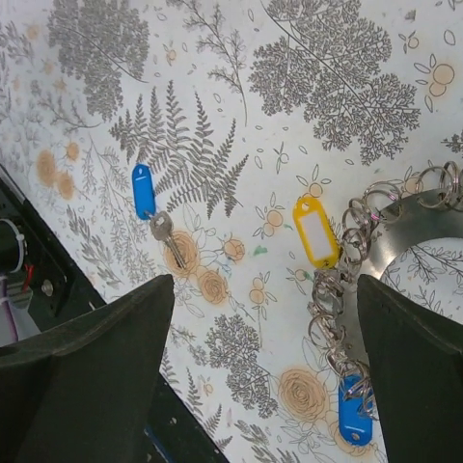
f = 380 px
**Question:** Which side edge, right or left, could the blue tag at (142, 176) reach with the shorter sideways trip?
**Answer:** left

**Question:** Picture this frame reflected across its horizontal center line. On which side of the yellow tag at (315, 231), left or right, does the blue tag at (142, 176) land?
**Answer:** left

